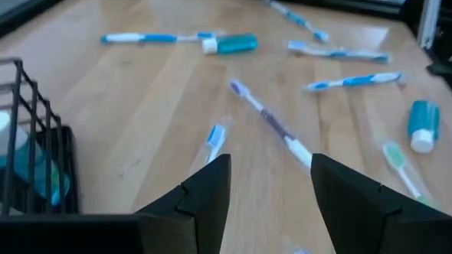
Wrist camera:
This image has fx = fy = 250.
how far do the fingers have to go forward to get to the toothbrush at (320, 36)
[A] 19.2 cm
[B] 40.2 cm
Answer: B
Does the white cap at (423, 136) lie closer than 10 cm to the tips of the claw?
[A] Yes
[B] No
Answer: B
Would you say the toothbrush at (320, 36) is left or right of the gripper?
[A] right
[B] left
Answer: A
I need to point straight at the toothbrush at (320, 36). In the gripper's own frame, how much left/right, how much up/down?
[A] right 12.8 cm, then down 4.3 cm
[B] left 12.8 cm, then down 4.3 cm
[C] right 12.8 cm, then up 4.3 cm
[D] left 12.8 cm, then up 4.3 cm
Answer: C
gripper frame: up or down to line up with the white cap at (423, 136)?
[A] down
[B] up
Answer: A
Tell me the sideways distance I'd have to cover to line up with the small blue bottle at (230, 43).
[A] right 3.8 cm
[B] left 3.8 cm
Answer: B
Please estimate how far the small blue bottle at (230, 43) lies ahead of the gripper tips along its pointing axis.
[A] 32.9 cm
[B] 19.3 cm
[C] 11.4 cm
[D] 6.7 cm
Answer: A
